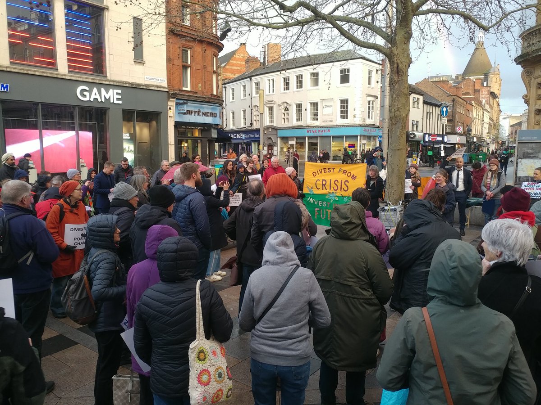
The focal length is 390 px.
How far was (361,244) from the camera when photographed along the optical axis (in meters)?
3.01

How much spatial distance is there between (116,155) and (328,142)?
29266mm

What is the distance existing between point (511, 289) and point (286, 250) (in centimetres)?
137

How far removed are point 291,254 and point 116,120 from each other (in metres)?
16.2

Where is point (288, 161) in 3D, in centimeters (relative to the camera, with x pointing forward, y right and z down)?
(3816, 180, -403)

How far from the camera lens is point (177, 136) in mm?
20625

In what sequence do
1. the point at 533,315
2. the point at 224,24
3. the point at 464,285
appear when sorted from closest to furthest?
the point at 464,285 → the point at 533,315 → the point at 224,24

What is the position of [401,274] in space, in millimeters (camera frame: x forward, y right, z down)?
(3648, 1236, 678)

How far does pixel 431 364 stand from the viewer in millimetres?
1882

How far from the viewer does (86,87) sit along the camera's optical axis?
15586 millimetres

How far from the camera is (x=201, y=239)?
189 inches

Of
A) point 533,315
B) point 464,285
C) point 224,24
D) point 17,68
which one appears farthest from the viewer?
point 17,68

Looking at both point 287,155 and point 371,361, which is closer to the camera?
point 371,361

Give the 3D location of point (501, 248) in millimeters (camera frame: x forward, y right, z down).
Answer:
(2389, 1427, 283)

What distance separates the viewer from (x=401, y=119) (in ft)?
26.9

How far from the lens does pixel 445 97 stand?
6128 centimetres

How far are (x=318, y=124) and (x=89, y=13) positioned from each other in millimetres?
30507

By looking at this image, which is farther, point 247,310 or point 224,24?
point 224,24

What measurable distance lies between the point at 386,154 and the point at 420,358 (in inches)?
459

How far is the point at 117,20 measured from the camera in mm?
16172

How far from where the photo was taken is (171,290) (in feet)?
8.05

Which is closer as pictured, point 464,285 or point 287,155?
point 464,285

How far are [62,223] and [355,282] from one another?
12.8 feet
